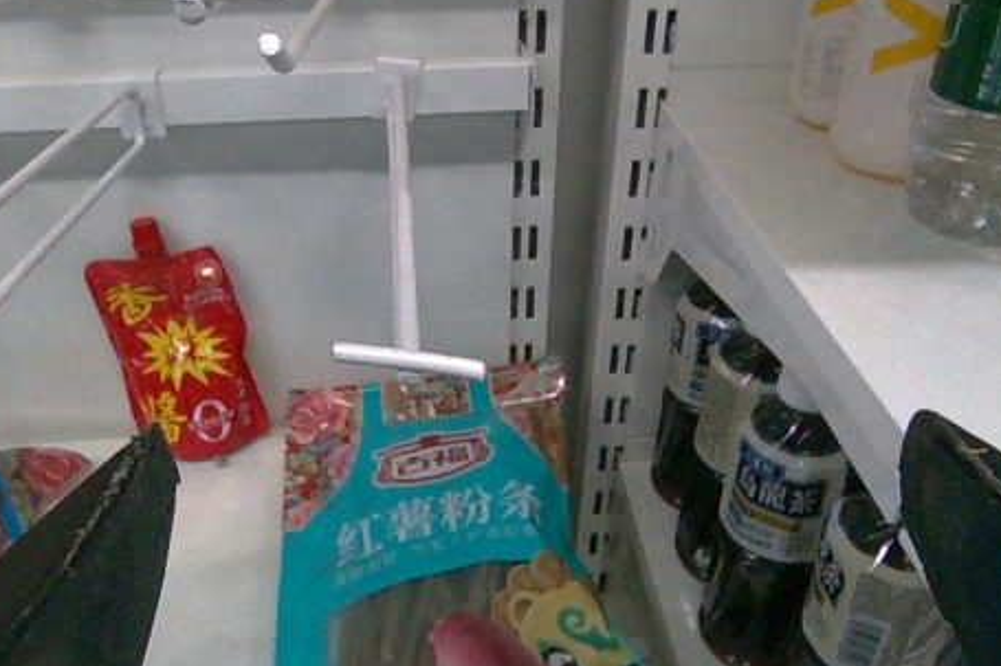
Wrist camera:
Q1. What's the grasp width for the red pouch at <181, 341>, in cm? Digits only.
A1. 9.0

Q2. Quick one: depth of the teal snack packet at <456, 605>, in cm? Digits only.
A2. 45.7

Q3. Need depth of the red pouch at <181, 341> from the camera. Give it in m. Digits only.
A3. 0.595

